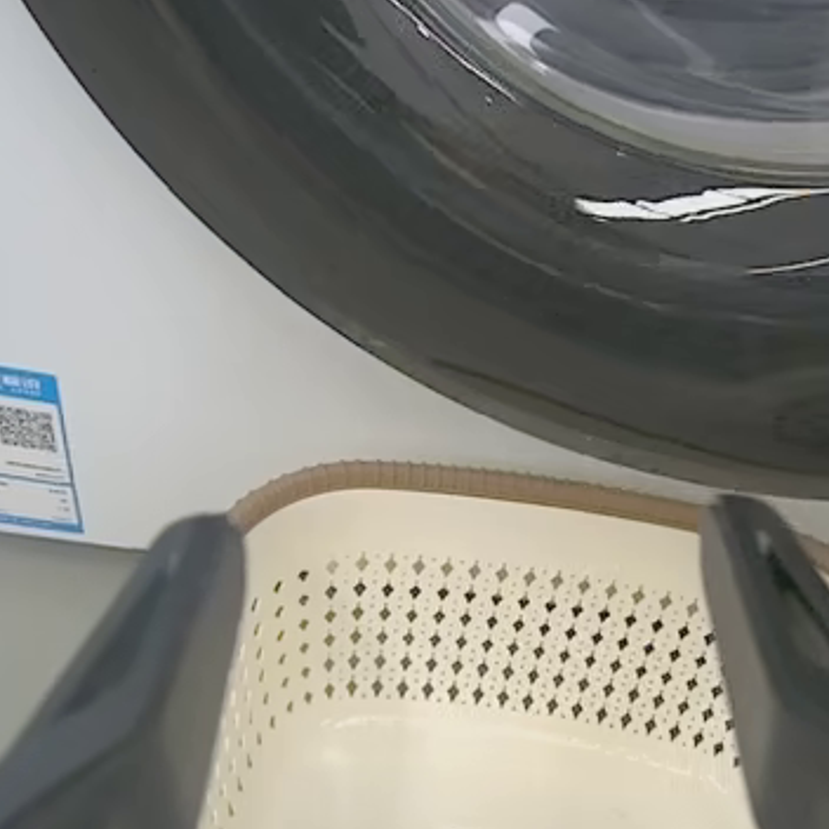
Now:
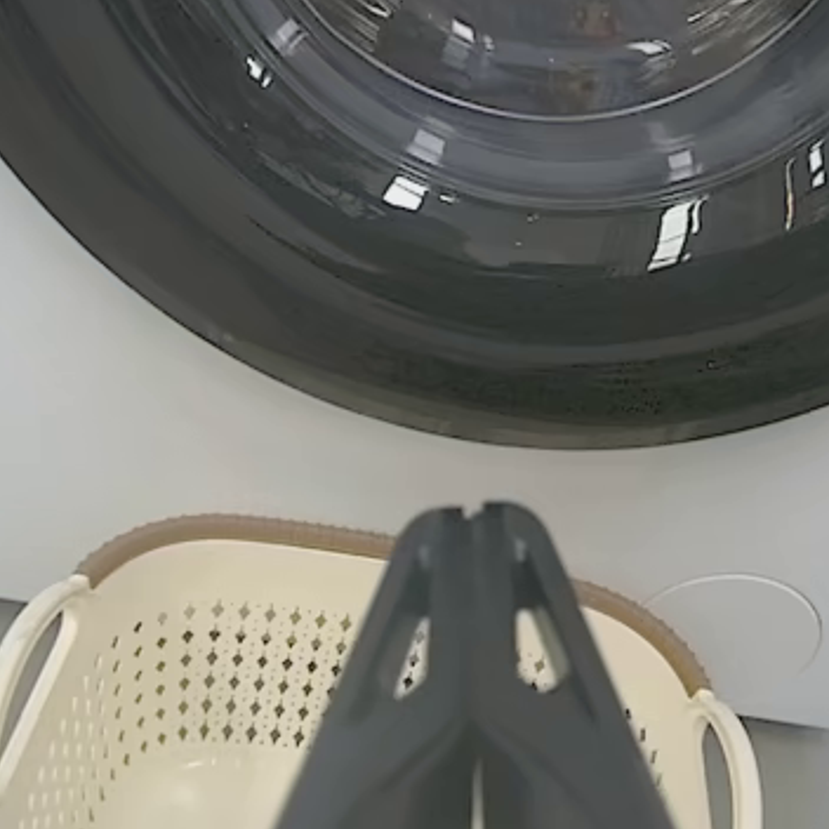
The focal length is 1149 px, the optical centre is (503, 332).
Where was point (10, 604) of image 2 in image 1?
[132, 553]
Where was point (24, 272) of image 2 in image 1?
[131, 209]
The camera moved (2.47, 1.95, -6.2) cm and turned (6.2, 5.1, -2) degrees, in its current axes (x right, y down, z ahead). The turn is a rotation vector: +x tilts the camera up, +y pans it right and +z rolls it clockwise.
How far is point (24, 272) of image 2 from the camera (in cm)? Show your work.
Match in image 1: (131, 209)
Lens distortion: small
With the camera's turn undone = (131, 209) rotated by (-6.2, -5.1, 2) degrees = (20, 317)
Parallax in y = 317 - 272 = 45 px
Pixels from centre = 317 - 332 = -15 px
Depth = (focal length * move down - pixels from centre * move ahead) / parallax = (1149 * 1.95 - (-15) * (-6.2)) / 45 = (2240.55 - 93) / 45 = 2147.55 / 45 = 47.7 cm
